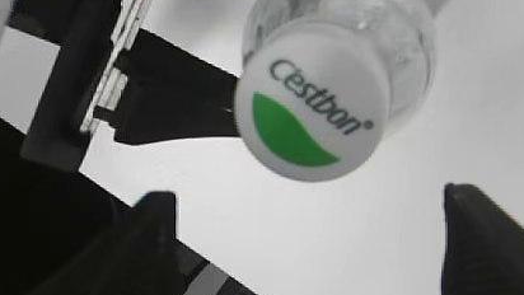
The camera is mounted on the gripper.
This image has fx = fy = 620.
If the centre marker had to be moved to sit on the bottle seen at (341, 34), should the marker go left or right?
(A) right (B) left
A
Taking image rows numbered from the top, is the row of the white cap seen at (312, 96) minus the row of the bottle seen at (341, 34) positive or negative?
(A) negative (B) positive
B
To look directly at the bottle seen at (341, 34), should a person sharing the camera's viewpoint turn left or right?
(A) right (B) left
A
